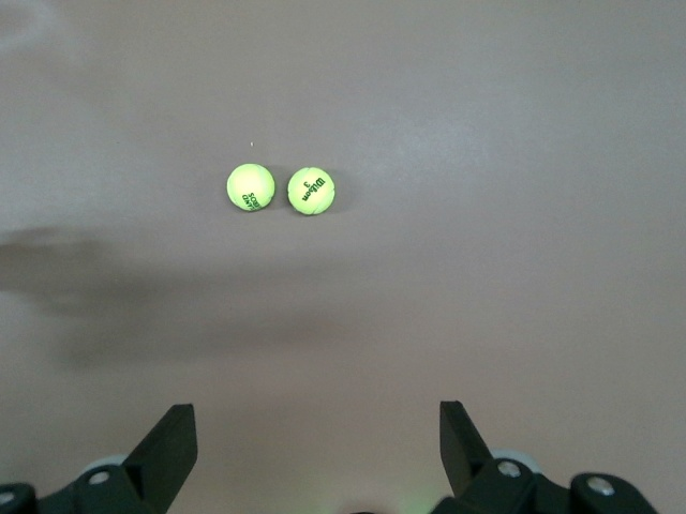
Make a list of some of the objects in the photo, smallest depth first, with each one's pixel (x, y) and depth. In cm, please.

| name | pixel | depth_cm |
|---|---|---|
| yellow tennis ball | [311, 190] | 58.1 |
| yellow tennis ball | [250, 187] | 58.3 |

